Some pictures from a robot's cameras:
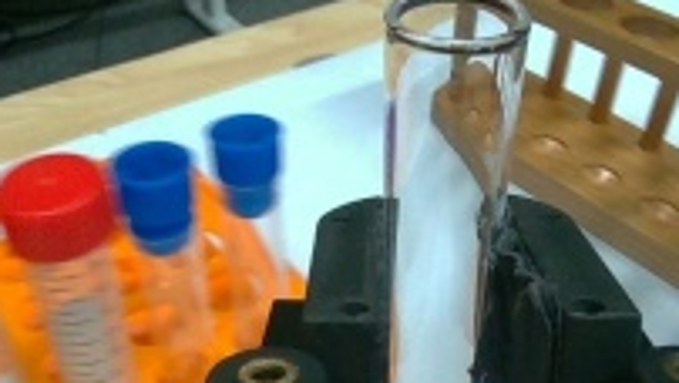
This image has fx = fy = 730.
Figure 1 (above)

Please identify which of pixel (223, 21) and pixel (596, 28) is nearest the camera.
Pixel (596, 28).
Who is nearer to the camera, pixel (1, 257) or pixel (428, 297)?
Pixel (428, 297).
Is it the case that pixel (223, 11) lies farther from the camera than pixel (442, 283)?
Yes.
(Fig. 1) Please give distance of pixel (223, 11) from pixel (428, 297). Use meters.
About 1.840 metres.
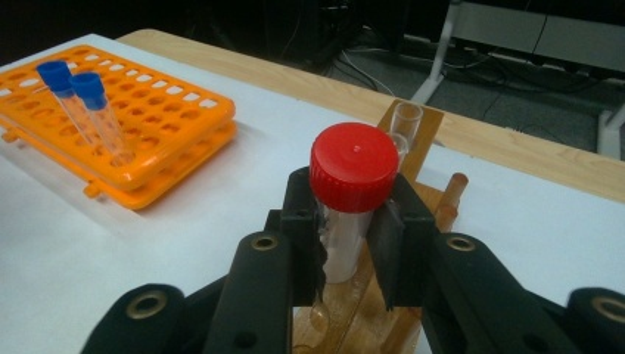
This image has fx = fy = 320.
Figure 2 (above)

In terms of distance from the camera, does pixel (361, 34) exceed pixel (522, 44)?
Yes.
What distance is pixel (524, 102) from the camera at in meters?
About 1.516 metres.
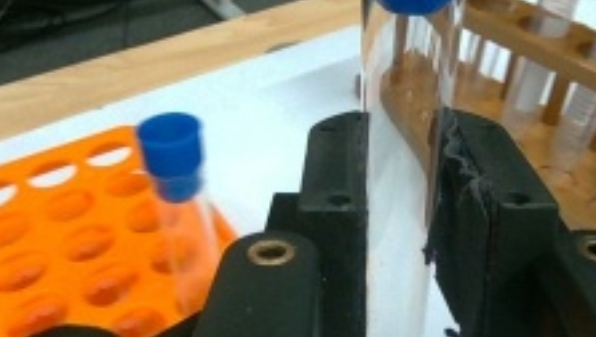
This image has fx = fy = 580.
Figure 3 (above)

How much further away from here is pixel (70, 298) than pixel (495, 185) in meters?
About 0.114 metres.
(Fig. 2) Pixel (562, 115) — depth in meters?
About 1.441 metres.
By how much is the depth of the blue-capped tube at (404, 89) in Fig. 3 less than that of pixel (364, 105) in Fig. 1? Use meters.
0.321 metres.
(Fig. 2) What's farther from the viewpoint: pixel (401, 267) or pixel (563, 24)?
Pixel (563, 24).
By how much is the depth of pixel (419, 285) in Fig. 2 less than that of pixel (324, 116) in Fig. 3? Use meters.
0.275 metres.
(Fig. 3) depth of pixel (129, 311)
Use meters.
About 0.185 metres.
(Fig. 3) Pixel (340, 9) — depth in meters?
About 0.506 metres.
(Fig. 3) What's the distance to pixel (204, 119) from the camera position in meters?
About 0.347 metres.
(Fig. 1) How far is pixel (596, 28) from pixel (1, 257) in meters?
About 0.220 metres.
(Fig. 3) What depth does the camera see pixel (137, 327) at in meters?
About 0.183 metres.
